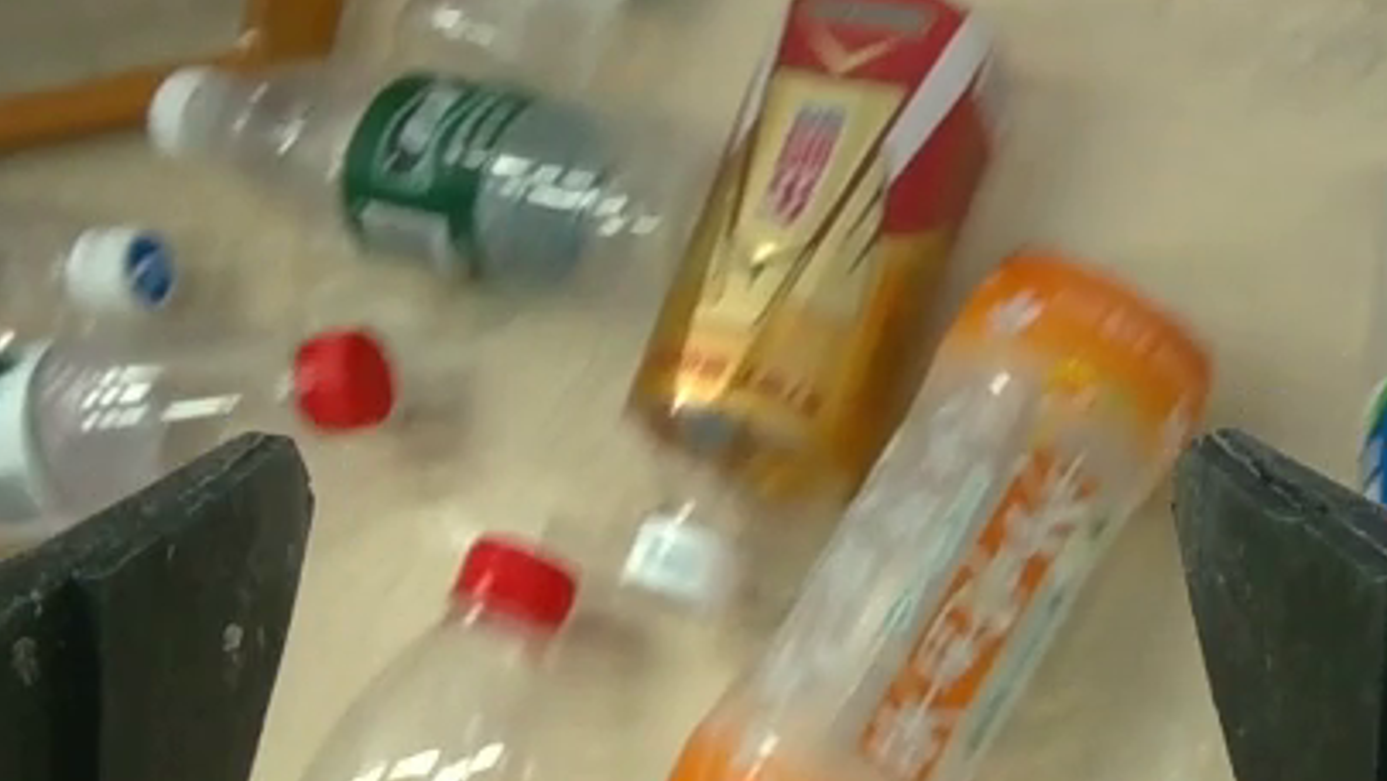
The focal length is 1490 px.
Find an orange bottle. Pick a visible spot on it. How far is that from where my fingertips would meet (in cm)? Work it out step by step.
Where the fingertips would meet: pixel (738, 462), depth ≈ 15.0 cm
Orange bottle: pixel (953, 611), depth ≈ 33.6 cm
Ahead = object depth - fingertip depth = 33.6 - 15.0 = 18.6 cm
Right of the fingertips ≈ 4.7 cm
Down from the fingertips ≈ 5.4 cm
Straight-line distance = √(ahead² + right² + down²) = √(18.6² + 4.7² + 5.4²) = 19.9 cm
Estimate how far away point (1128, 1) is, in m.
0.475
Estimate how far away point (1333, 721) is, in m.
0.111
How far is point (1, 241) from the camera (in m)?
0.585
